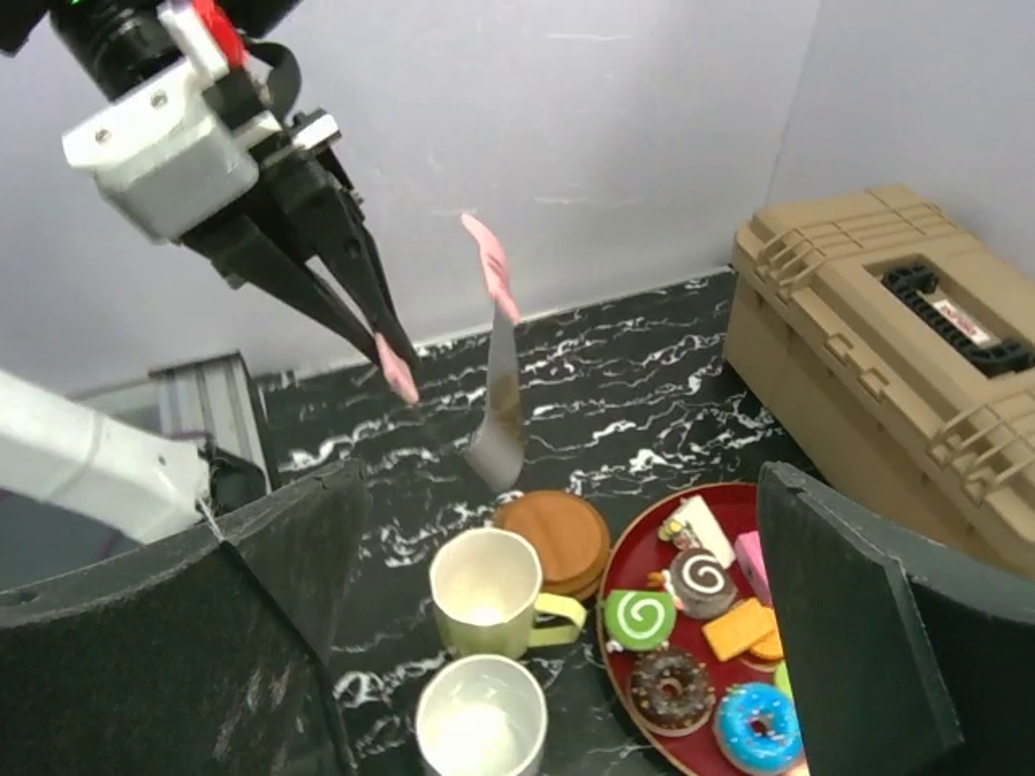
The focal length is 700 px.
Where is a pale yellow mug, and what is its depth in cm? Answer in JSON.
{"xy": [484, 566], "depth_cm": 52.9}
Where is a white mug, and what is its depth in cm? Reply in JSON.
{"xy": [479, 712], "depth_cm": 48.5}
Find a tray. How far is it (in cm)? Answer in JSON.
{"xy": [641, 556], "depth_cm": 66.5}
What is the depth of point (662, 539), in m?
0.679
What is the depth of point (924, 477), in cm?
60.1
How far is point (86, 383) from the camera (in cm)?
74.8
